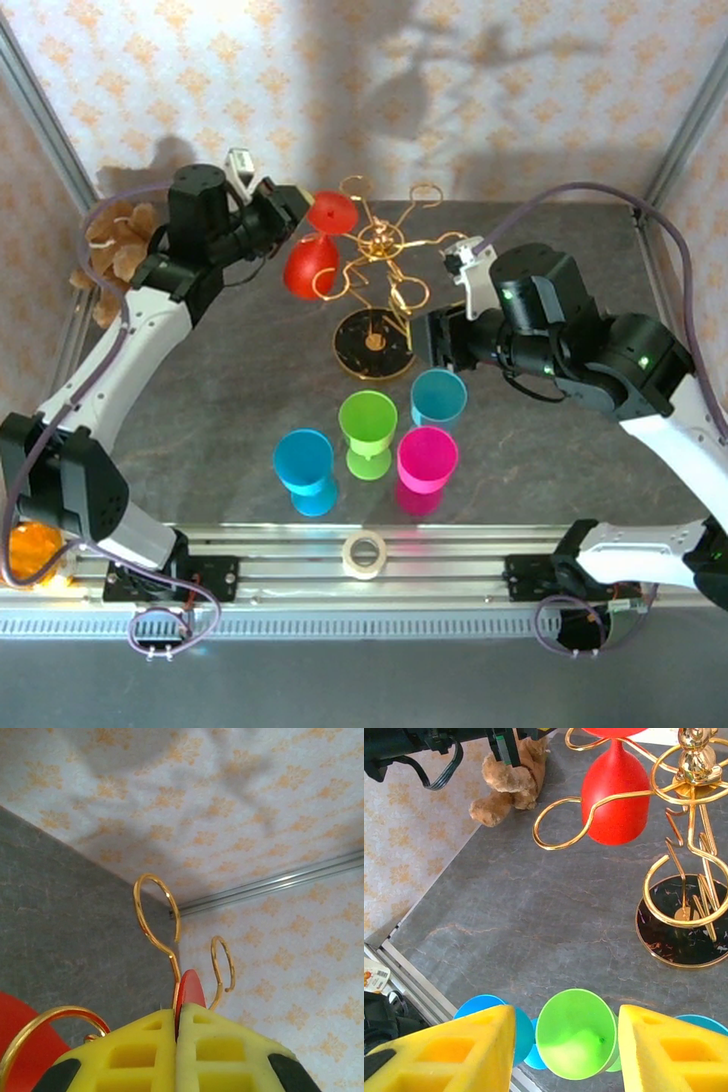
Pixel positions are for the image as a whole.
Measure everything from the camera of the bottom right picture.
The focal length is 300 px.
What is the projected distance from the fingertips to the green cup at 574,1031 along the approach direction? 0.188m along the approach axis.
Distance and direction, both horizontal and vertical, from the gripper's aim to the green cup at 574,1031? The move is 0.009m right and 0.220m down.
